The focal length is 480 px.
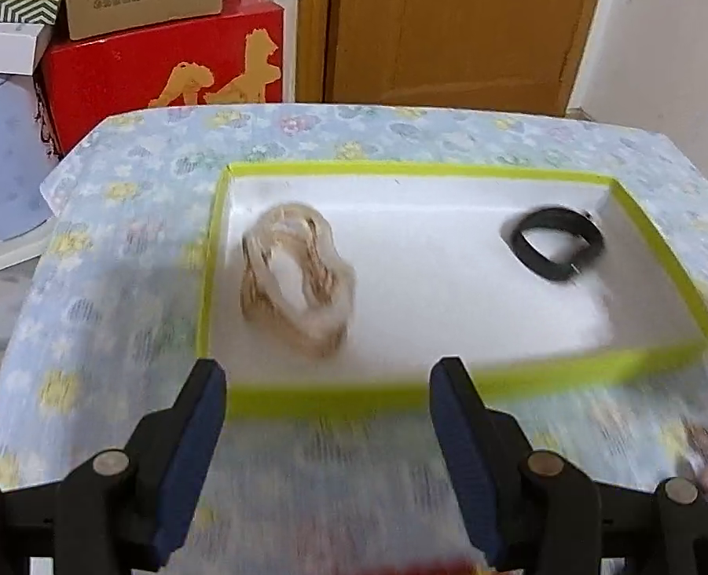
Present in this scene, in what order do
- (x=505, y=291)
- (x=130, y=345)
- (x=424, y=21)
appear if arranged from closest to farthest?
(x=130, y=345), (x=505, y=291), (x=424, y=21)

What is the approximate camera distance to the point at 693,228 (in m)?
0.344

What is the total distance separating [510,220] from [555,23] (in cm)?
113.3

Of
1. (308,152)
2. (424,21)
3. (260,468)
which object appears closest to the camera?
(260,468)

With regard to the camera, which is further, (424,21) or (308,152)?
(424,21)

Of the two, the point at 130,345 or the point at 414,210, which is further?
the point at 414,210

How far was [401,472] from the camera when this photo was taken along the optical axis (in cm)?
19.6

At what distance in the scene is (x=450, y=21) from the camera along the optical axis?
96.8 centimetres

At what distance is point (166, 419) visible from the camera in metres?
0.089

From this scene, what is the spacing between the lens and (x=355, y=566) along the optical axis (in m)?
0.167

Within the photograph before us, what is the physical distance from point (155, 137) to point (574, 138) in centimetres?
38.1

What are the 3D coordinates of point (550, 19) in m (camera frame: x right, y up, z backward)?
(0.550, 0.714, -1.092)

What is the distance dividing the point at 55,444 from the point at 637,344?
31.5 cm

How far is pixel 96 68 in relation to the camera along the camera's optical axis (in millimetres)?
586

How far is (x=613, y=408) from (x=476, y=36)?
1.059 meters

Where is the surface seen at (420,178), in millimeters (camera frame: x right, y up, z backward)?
(43, 69, -302)

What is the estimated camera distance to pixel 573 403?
226 mm

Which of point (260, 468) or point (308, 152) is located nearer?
point (260, 468)

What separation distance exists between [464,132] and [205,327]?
29.2cm

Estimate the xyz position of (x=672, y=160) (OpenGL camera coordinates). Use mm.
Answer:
(342, 125, -421)

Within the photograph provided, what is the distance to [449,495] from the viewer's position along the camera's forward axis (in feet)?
0.625

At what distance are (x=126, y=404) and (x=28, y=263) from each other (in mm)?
590

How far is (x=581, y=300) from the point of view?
27.2 cm
